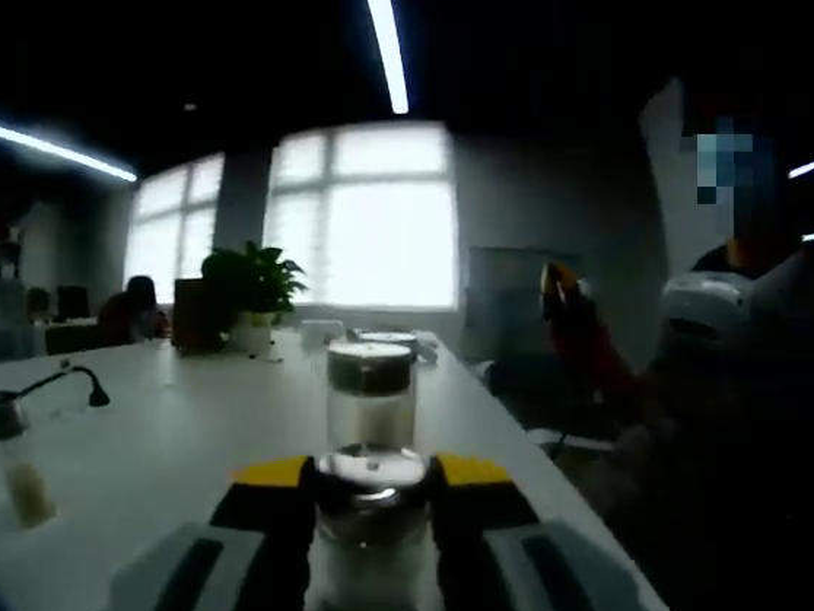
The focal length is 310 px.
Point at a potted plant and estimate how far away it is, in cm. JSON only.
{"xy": [251, 283], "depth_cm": 94.0}
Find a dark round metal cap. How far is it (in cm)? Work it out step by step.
Pixel: (361, 369)
Edges: (328, 369), (410, 369)
Span in the image = 410 - 328 = 82 px
Physical span: about 5.1 cm
Distance = focal length * physical span / span in the image = 310 * 5.1 / 82 = 19.3 cm
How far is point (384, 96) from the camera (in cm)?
237.2
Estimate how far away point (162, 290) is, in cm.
305.6
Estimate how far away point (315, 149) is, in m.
2.637
